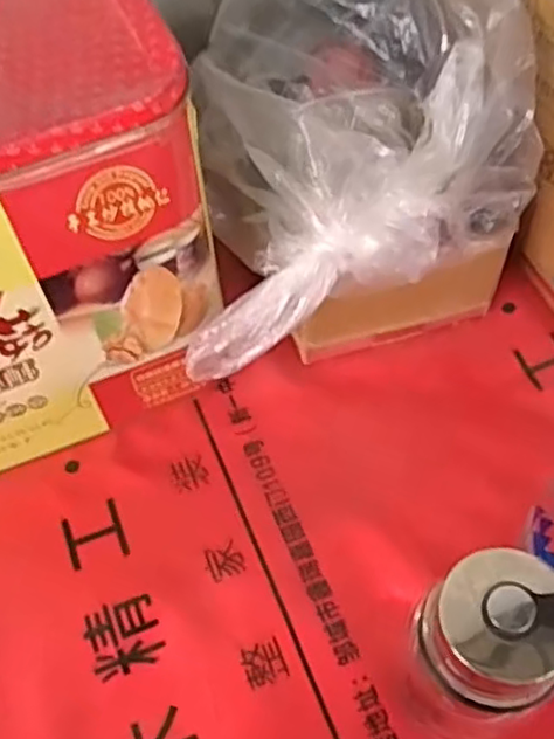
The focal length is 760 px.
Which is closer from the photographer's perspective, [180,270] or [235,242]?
[180,270]

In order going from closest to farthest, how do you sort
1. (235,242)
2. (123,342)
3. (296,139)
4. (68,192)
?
1. (68,192)
2. (296,139)
3. (123,342)
4. (235,242)

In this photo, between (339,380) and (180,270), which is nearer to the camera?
(180,270)

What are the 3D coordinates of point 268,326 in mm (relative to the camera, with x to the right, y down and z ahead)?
(-6, -29, 529)

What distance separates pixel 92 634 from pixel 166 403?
0.625ft

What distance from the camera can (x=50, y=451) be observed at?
0.603m

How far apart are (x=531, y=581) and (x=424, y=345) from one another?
1.068ft

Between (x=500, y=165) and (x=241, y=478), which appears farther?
(x=241, y=478)

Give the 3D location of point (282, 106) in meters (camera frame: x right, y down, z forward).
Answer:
(0.004, -0.159, 0.480)

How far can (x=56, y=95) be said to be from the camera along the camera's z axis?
418 mm

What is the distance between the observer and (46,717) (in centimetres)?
49.6

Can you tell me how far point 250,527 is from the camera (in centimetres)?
56.2

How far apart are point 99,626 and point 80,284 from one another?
0.237 m

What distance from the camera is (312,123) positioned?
479 mm

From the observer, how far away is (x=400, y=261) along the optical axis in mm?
490

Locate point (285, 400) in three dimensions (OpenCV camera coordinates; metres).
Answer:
(0.007, 0.026, 0.629)

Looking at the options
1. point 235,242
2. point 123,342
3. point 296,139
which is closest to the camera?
point 296,139

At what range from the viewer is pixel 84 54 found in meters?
0.432

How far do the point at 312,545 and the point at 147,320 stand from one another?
7.92 inches

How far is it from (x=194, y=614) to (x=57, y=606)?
101 mm

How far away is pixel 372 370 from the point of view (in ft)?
2.109

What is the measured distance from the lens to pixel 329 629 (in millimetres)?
513

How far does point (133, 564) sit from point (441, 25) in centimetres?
41.5
